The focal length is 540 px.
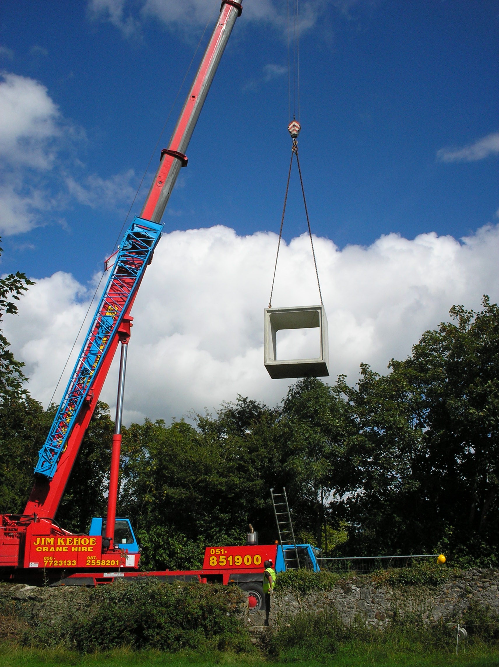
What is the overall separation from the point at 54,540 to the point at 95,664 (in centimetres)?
442

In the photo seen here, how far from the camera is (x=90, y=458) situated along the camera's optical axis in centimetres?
2731

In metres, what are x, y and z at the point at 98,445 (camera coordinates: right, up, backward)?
(-7.79, -5.76, -27.84)

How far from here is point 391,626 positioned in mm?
11047

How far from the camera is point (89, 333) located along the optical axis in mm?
15305

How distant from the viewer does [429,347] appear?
2212cm

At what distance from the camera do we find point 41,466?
14.0 m

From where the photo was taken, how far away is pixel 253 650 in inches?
410

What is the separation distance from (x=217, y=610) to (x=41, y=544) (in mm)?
4960

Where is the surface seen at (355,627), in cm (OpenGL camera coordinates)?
(212, -587, -1079)

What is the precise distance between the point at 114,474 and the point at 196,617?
534 cm

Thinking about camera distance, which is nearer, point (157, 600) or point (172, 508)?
point (157, 600)

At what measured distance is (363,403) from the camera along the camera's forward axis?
22.7 metres

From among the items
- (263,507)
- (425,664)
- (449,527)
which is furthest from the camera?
(263,507)

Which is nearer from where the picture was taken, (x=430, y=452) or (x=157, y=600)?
(x=157, y=600)

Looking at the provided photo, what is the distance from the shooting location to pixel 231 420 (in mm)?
32906

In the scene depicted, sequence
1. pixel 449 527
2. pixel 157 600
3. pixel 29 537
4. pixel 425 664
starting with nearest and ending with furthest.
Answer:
pixel 425 664 → pixel 157 600 → pixel 29 537 → pixel 449 527

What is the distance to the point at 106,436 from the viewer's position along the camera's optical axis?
2809 centimetres

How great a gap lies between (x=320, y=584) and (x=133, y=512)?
59.7 ft

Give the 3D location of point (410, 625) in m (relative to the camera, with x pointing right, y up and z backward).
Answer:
(3.27, -5.94, -10.99)

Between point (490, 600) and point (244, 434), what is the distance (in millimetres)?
18283

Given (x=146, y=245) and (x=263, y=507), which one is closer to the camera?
(x=146, y=245)

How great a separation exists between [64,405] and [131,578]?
190 inches
